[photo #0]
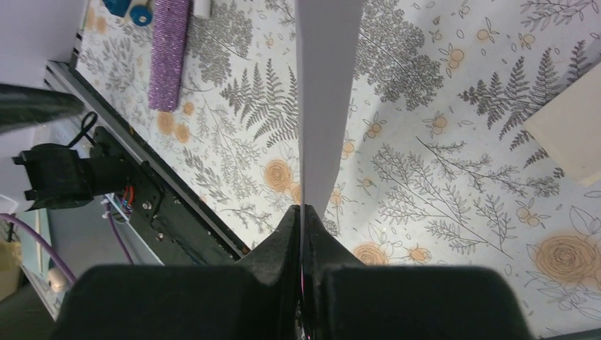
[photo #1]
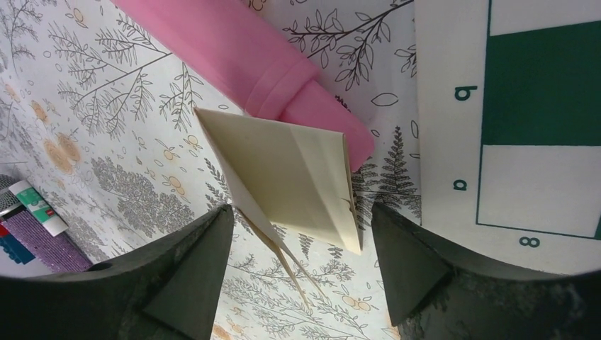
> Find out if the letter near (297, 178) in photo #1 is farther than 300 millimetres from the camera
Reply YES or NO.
NO.
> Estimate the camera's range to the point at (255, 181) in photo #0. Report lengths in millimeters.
401
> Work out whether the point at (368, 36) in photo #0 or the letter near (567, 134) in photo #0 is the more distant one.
point at (368, 36) in photo #0
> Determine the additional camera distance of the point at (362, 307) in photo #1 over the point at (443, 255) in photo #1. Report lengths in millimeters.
116
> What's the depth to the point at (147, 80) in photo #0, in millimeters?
476
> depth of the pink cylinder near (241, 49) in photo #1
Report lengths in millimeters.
107
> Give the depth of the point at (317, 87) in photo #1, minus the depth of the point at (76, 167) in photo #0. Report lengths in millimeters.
-321
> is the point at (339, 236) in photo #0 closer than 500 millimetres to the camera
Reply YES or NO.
YES.
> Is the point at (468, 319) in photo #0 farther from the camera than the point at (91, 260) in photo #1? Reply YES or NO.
NO.
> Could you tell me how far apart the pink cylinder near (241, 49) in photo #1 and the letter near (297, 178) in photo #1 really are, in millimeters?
53
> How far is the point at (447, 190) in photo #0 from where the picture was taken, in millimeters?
291
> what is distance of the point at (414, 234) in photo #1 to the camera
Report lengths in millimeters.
100
